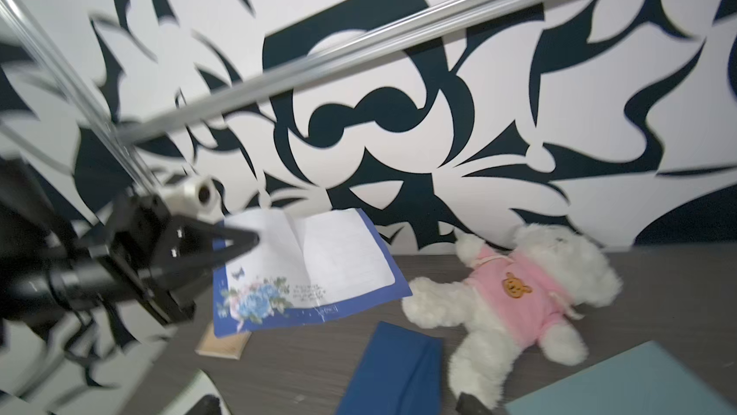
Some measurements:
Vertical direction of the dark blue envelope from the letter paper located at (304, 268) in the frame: down
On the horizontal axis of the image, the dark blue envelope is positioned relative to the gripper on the right.
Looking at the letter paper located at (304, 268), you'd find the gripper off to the right in this shot.
